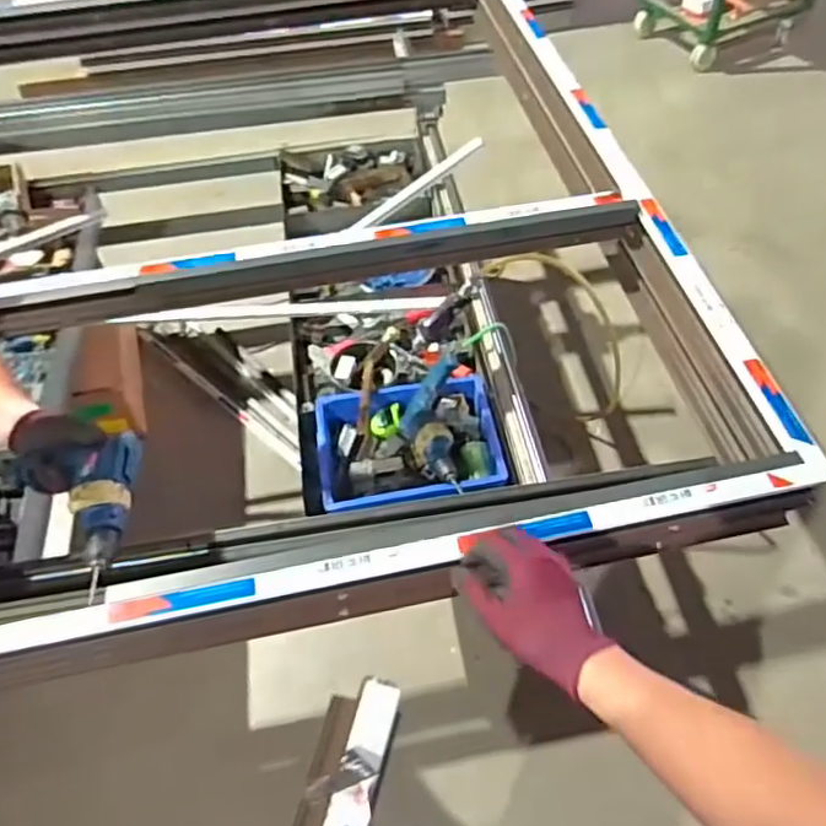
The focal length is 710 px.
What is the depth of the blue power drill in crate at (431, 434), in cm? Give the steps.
Edge pixels: (438, 355), (442, 483)
True span ≈ 24.0 cm
Span in pixels = sqrt((442 - 438)^2 + (483 - 355)^2) = 128 px
Distance from the camera = focal length * true span / span in pixels = 710 * 24.0 / 128 = 133.1 cm
